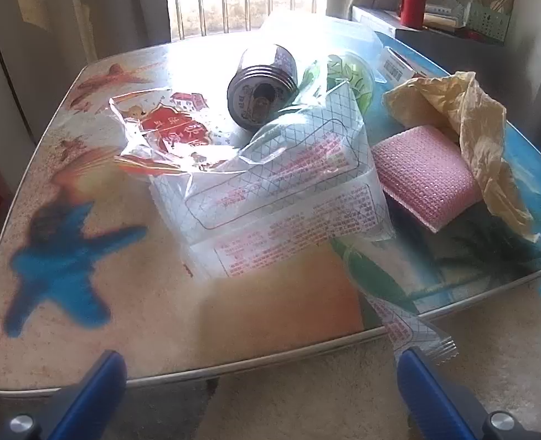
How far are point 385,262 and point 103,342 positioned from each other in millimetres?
186

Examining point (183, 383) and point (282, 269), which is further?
point (282, 269)

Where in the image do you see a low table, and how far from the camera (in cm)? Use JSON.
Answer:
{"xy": [161, 328], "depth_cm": 18.5}

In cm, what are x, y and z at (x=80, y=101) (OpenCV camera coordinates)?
(-26.4, -17.6, 40.9)

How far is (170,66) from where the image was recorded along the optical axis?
18.21 inches

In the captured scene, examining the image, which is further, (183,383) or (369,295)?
(369,295)

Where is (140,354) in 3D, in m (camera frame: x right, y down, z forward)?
(-0.074, 0.075, 0.173)

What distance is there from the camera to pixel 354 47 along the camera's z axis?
349 millimetres

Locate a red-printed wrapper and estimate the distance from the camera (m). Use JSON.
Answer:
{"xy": [173, 128], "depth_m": 0.308}

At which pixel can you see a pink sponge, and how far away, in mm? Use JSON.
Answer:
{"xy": [424, 178], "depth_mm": 226}

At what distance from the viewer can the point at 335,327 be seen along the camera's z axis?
18.5cm

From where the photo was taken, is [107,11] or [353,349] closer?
[353,349]

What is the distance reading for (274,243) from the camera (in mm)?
188

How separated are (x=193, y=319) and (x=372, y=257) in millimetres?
122

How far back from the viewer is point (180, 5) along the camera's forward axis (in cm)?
185.2

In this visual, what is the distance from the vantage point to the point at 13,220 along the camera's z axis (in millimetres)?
250

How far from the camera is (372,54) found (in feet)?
1.107

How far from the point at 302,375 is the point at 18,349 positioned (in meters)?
0.186

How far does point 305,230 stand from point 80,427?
0.485ft

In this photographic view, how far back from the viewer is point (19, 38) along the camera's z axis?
0.853 metres

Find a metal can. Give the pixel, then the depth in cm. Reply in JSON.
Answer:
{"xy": [261, 81], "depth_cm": 27.6}
